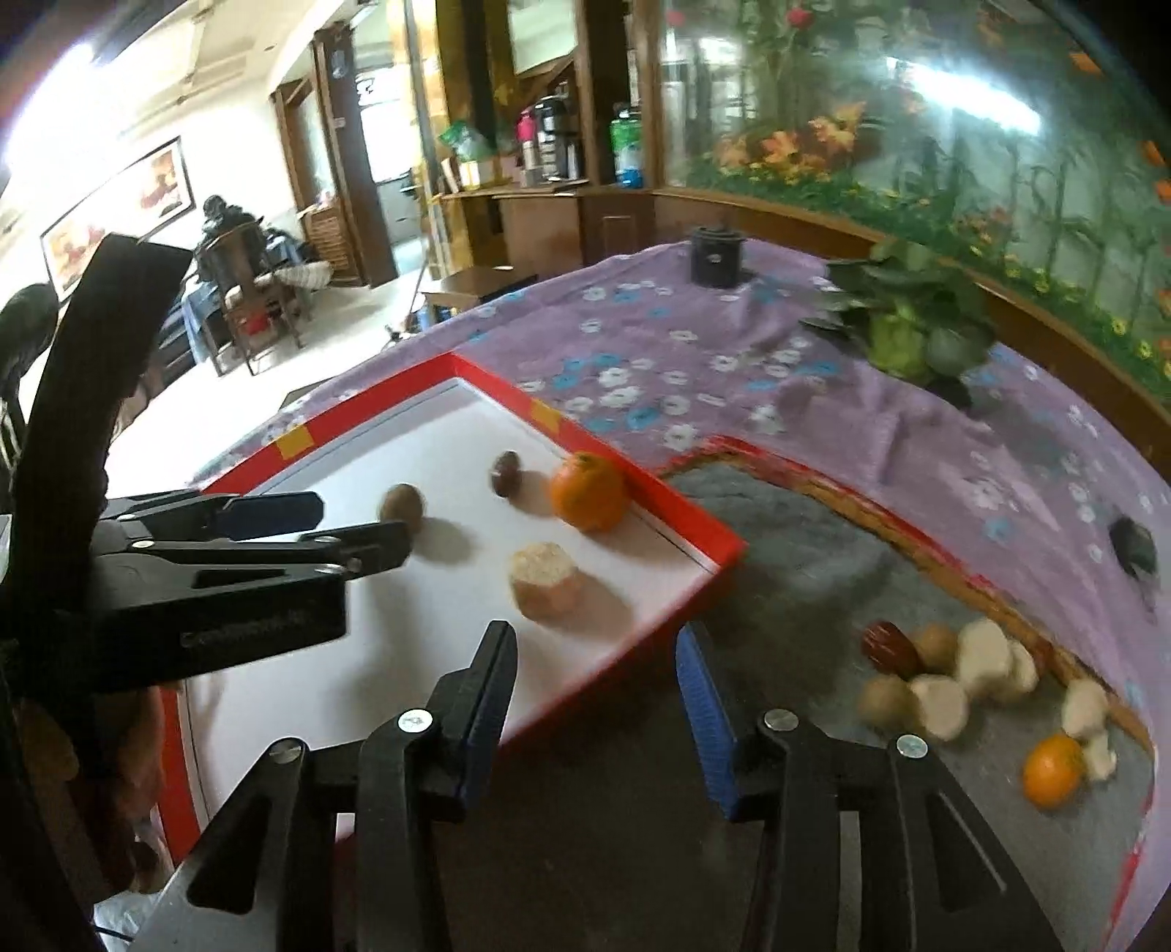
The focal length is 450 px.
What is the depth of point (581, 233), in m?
1.264
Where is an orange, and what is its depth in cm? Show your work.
Location: (587, 491)
Endpoints: (556, 472), (624, 512)
Size in the image = sqrt((624 - 556)**2 + (512 - 472)**2) = 79 px
True size ~ 3.5 cm
Depth = focal length * true size / size in the image = 450 * 3.5 / 79 = 19.9 cm
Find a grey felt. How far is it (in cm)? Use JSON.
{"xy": [595, 841], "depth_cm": 12.1}
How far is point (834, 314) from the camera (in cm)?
35.6
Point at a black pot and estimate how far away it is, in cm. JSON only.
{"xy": [713, 246], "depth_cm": 39.9}
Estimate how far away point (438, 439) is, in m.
0.269
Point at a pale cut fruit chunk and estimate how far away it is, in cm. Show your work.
Location: (542, 573)
Endpoints: (528, 546), (560, 615)
Size in the image = sqrt((560 - 528)**2 + (615 - 546)**2) = 76 px
True size ~ 3.0 cm
Depth = focal length * true size / size in the image = 450 * 3.0 / 76 = 17.8 cm
